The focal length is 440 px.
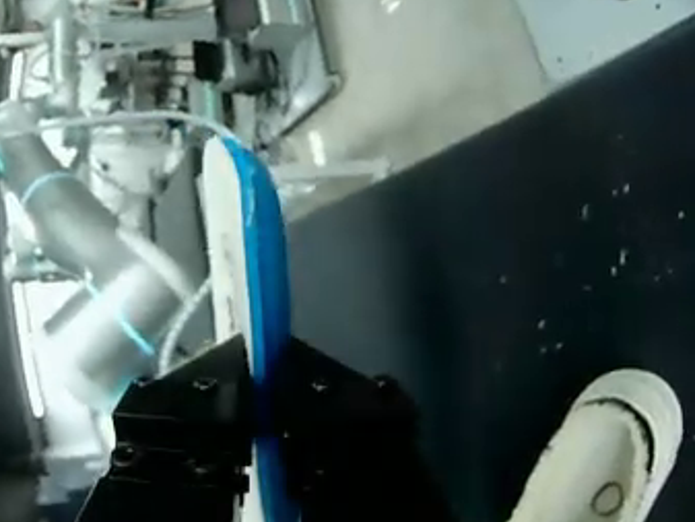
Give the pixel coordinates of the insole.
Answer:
(254, 362)

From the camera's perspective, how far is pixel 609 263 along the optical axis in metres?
0.224

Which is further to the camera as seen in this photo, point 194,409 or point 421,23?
point 421,23

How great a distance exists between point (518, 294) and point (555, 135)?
0.357ft

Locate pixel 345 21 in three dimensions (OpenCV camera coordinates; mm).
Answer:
(22, -968, 1599)

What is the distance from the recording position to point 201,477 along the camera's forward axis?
70 mm

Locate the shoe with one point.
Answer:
(599,485)

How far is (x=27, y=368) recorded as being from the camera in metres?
4.135

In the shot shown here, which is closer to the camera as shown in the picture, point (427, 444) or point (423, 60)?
point (427, 444)

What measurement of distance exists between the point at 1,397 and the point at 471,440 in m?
5.669

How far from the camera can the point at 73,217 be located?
1.239 feet

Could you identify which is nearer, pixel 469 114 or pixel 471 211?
pixel 471 211

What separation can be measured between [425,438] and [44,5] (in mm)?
5686

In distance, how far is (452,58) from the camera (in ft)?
3.872

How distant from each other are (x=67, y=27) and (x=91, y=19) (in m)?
0.139

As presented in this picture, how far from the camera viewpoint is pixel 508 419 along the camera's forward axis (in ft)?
1.011

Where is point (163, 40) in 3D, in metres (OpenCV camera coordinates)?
(-0.838, -1.023, 1.715)

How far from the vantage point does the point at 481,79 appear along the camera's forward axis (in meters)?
1.105

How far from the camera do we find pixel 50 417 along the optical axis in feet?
14.105
